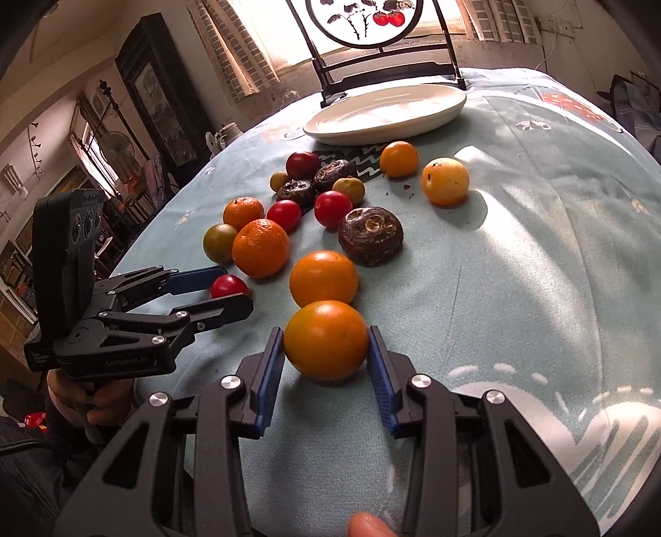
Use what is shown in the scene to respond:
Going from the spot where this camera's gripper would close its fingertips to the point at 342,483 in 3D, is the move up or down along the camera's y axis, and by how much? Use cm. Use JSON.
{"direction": "down", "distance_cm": 4.8}

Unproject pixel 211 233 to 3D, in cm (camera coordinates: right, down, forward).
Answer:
(-10.9, -3.4, 22.0)

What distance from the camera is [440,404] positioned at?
0.063m

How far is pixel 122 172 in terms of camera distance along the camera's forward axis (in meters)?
1.987

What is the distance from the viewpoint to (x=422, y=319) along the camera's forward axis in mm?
122

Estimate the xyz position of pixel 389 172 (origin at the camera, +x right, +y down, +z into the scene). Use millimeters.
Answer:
(58, -90, 219)

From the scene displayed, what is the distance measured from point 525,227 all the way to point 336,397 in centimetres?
15.3

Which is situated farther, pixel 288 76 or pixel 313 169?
pixel 288 76

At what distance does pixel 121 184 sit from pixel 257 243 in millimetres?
3445

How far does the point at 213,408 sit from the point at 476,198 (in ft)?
0.666

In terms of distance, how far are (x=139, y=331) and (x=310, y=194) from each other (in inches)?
7.50

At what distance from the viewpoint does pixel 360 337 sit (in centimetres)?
10.5

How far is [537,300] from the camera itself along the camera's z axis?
97 mm

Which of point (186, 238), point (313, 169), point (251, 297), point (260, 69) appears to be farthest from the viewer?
point (260, 69)

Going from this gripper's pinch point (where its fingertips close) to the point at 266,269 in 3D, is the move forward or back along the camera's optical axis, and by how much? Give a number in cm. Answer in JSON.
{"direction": "forward", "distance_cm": 5.4}

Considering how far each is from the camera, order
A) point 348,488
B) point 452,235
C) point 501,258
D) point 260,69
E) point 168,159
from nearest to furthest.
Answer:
point 348,488, point 501,258, point 452,235, point 260,69, point 168,159

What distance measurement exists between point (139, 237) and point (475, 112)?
653 millimetres

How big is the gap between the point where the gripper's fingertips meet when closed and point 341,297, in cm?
2.3

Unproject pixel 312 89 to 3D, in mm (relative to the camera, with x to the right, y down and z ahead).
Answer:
(-79, -964, 1107)

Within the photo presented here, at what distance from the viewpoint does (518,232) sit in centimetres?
12.7

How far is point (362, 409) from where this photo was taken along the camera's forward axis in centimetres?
9.8

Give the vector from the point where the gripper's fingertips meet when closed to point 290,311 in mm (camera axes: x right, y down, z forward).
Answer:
(-26, -9, 36)

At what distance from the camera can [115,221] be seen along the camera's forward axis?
2784 mm

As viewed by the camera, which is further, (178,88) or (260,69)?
(178,88)

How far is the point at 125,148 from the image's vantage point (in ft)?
5.225

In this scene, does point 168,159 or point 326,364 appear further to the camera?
point 168,159

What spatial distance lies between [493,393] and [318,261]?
4.11 inches
